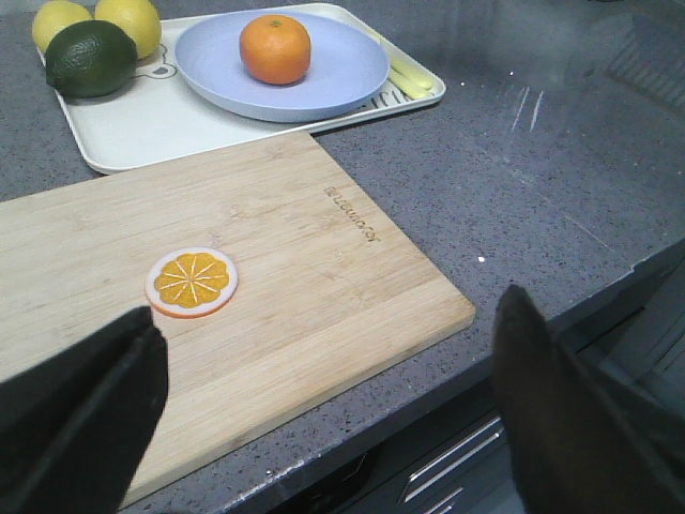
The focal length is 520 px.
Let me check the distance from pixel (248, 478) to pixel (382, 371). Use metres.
approximately 0.099 m
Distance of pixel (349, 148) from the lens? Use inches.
approximately 19.4 in
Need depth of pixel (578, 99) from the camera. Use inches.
approximately 23.6 in
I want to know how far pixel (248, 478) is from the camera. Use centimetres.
approximately 27.1 cm
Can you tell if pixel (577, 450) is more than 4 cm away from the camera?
yes
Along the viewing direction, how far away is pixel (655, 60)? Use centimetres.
approximately 70.2 cm
